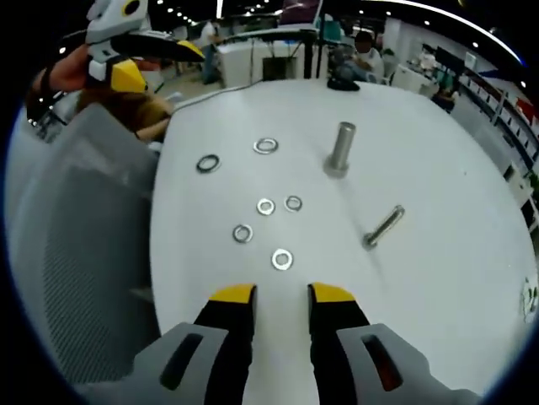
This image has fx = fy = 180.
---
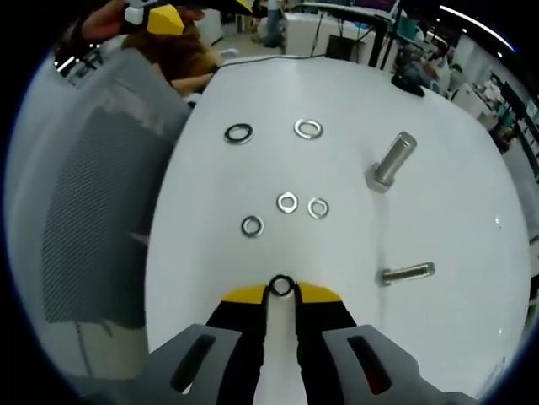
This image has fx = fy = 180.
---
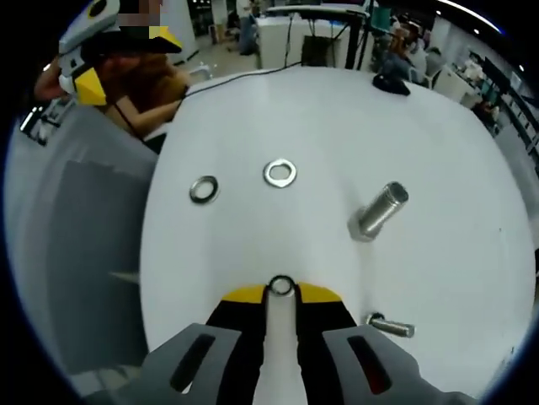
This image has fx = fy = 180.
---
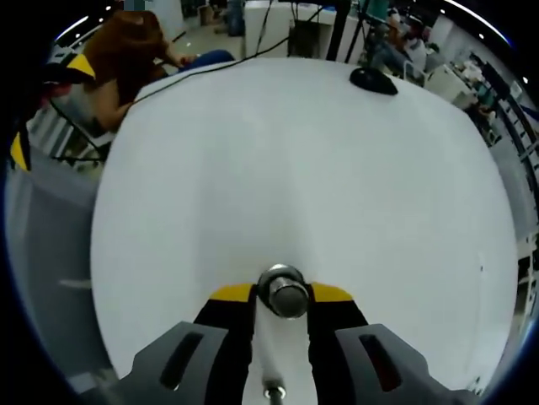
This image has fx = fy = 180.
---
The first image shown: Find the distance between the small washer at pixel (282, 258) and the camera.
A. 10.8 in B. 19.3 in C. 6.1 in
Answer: C
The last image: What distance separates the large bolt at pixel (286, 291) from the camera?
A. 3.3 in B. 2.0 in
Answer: A
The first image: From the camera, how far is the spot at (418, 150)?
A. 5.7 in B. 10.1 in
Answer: B
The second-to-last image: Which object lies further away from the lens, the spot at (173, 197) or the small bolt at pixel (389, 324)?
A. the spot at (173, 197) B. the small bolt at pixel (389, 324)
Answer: A
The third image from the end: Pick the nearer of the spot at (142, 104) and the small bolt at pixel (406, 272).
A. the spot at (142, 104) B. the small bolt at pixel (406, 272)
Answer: B
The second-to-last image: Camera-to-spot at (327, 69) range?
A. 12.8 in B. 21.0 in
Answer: A
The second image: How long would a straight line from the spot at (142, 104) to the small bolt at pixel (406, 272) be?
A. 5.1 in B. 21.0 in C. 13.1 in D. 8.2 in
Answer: C
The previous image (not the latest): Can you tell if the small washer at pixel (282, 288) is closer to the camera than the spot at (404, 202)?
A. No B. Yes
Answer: A
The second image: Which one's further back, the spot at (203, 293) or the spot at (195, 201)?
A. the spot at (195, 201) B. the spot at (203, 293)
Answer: A
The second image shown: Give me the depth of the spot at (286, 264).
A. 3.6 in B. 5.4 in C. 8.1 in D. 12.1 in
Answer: B
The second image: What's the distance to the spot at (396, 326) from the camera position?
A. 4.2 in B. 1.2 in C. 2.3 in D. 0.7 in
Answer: A
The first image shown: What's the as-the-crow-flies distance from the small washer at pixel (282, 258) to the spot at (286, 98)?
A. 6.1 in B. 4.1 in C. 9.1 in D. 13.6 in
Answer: D
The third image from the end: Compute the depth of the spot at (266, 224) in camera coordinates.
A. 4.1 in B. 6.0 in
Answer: B
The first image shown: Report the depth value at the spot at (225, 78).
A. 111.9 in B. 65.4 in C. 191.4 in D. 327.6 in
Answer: B
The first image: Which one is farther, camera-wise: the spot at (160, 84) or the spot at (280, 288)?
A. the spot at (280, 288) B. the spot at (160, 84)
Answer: B
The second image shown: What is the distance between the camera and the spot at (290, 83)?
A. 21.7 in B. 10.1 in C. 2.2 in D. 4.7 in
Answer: B
